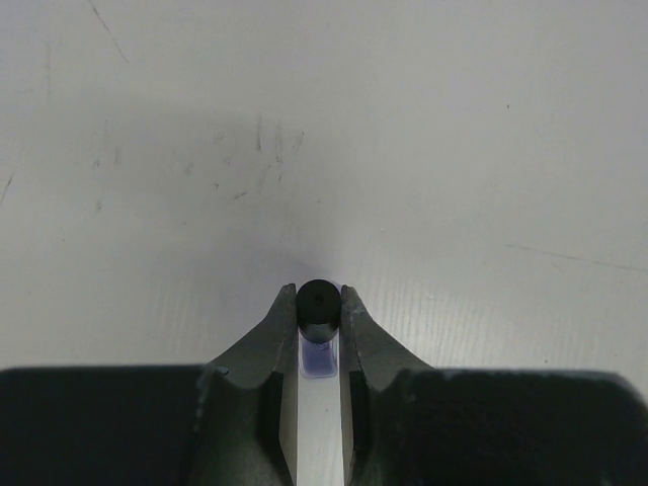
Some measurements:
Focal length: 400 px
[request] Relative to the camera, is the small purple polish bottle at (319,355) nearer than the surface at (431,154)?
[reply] yes
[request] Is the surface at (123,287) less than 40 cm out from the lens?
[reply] yes
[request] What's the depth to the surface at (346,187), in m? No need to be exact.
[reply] approx. 0.21 m
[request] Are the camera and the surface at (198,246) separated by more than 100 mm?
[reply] yes
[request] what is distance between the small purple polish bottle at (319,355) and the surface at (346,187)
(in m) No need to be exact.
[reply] approx. 0.09 m
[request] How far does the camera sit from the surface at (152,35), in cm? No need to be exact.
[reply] approx. 20 cm
